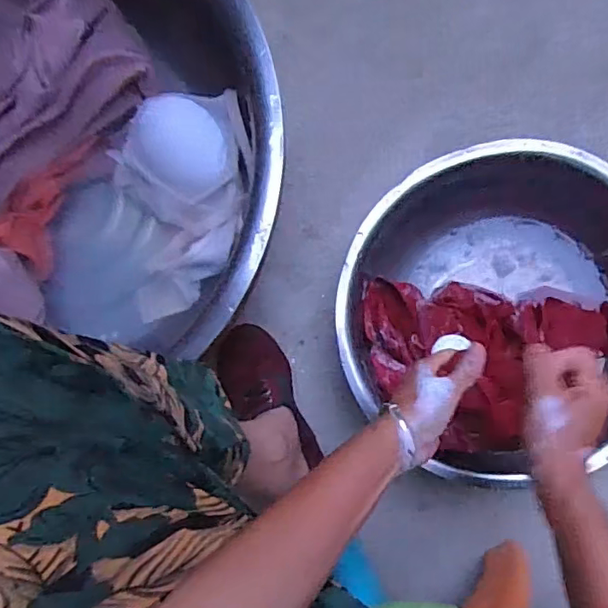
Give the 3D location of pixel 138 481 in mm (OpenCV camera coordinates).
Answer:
(-97, 106, 319)

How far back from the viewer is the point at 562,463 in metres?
0.365

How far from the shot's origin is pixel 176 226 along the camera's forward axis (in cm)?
63.4

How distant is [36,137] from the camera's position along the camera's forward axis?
695 mm

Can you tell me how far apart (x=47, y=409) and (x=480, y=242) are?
20.88 inches

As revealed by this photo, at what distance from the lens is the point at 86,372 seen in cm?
32.4

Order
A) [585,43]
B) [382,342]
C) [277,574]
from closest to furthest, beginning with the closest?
[277,574]
[382,342]
[585,43]

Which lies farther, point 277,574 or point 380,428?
point 380,428

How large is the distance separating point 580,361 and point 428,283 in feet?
0.929

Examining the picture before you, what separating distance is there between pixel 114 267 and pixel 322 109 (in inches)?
12.77

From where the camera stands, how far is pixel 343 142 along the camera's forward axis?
0.730 metres

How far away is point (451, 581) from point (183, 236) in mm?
532

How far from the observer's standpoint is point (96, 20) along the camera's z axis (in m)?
0.680

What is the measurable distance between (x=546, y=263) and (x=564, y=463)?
34.5 cm

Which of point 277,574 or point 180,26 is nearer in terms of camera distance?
point 277,574

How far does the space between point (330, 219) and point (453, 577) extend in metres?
0.487

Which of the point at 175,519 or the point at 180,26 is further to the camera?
the point at 180,26

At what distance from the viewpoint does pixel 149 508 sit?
319mm

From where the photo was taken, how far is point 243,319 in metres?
0.689

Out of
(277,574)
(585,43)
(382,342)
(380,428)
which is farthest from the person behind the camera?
(585,43)

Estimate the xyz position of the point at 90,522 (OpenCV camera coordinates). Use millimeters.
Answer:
(-117, 121, 296)

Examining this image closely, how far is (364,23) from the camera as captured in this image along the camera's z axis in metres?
0.734

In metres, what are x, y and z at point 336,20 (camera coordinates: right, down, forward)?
(0.044, -0.343, 0.734)
